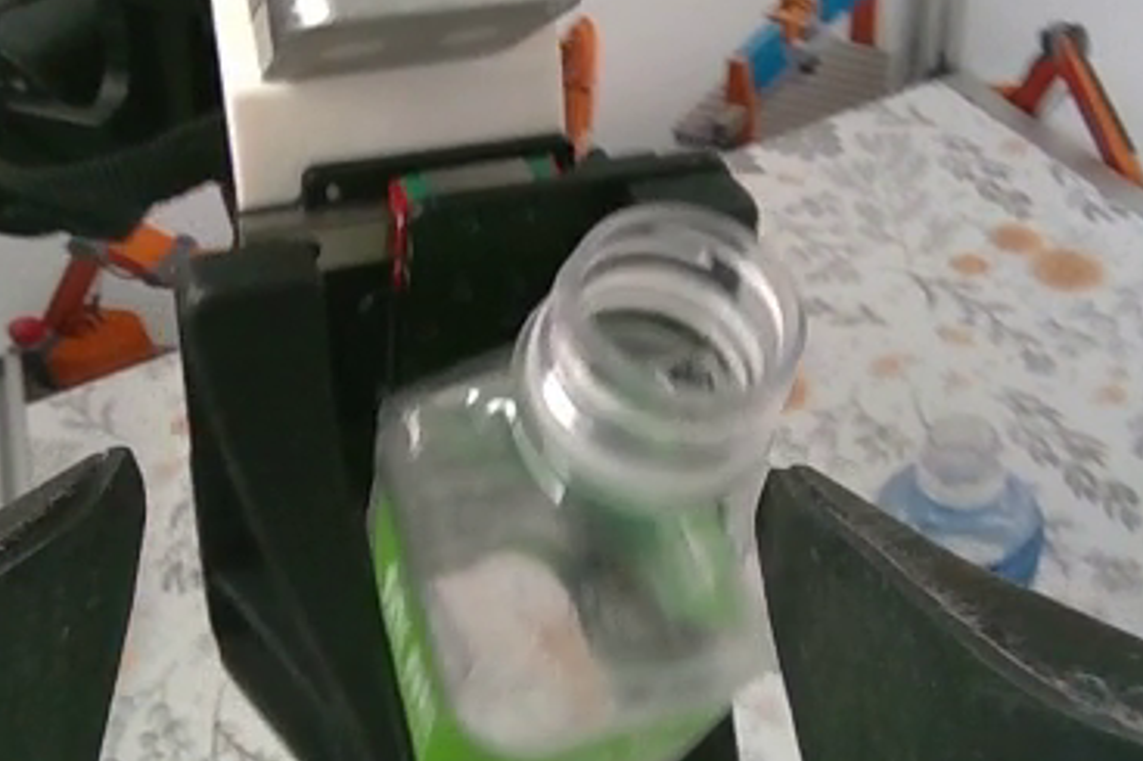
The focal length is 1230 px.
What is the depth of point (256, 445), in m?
0.194
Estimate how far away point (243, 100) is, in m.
0.198
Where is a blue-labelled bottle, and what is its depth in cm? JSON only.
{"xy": [958, 492], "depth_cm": 45.8}
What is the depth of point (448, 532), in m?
0.173
